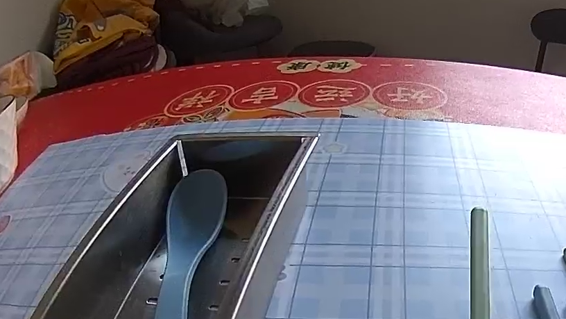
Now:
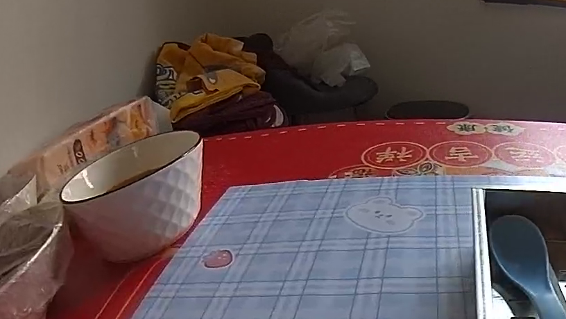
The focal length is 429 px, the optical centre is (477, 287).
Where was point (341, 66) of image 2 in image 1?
[238, 5]
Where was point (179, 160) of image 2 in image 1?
out of view
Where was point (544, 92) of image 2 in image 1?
[463, 36]
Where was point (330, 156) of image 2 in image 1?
[143, 105]
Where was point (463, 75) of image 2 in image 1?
[375, 15]
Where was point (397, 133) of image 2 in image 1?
[219, 76]
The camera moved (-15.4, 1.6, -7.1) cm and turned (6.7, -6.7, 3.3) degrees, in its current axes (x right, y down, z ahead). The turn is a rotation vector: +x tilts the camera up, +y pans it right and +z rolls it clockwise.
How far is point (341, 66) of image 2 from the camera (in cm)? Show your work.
In image 1: (238, 5)
Lens distortion: too large to triangulate
Estimated depth ≈ 89.2 cm
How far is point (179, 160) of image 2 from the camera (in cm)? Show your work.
In image 1: out of view, so can't triangulate
Estimated depth ≈ 26.1 cm
